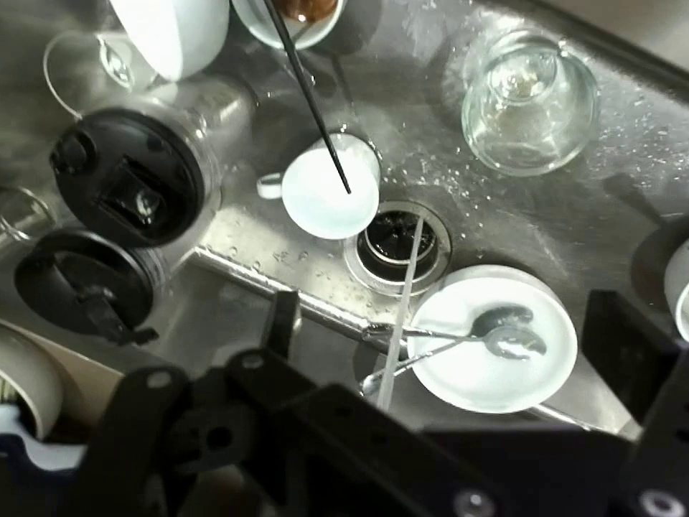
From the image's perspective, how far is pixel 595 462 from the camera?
0.089 meters

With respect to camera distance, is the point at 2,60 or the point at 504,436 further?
the point at 2,60

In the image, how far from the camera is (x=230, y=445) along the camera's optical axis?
0.117 meters

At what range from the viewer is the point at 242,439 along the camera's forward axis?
4.62 inches

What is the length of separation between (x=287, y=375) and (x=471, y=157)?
0.427 m

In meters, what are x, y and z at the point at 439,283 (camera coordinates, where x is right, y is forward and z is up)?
(0.095, 0.525, -0.025)

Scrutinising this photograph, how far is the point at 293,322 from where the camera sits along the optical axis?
0.136 meters

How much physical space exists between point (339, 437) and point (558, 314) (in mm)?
465

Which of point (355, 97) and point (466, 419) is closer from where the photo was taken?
point (355, 97)

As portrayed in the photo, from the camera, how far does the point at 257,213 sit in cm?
57.3

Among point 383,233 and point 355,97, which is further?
point 383,233

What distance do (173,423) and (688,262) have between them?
0.480m

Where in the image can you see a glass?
[531,108]

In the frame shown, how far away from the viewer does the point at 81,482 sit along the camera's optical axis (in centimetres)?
8.2

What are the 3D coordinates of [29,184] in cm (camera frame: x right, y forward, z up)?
(-25.1, 42.1, 5.9)

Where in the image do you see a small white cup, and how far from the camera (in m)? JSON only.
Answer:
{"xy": [329, 190], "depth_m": 0.470}

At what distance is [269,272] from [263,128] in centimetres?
16.6

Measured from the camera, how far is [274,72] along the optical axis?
495 mm

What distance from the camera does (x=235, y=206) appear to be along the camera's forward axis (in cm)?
57.4
